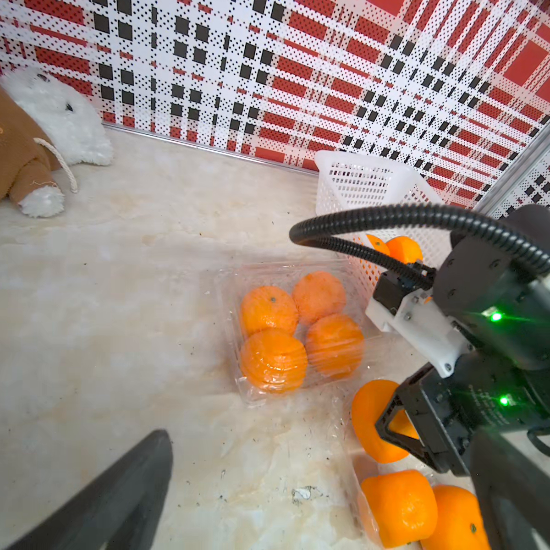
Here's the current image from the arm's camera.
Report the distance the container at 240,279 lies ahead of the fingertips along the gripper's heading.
12.9 inches

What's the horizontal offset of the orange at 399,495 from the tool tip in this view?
right: 2.9 inches

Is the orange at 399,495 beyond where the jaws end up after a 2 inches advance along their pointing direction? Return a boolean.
true

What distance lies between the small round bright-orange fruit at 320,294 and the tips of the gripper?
11.9 inches

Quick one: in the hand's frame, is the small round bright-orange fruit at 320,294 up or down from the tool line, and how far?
down: 4.6 inches

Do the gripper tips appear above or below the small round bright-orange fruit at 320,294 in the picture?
below

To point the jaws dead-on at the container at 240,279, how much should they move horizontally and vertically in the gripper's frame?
left: 4.5 inches; down: 4.8 inches

